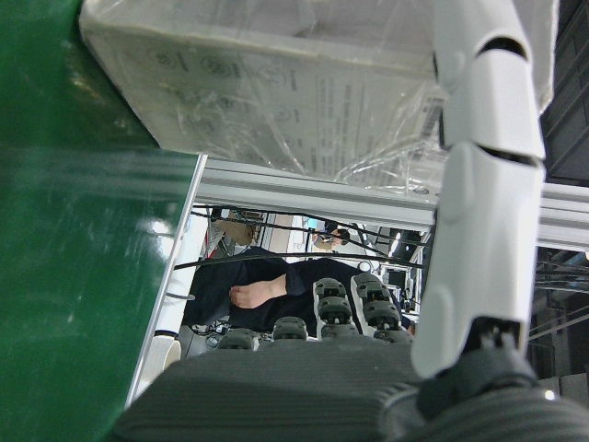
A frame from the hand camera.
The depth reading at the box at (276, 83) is 13.8 cm.
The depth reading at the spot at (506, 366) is 6.3 cm.
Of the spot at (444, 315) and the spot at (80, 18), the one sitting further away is the spot at (80, 18).
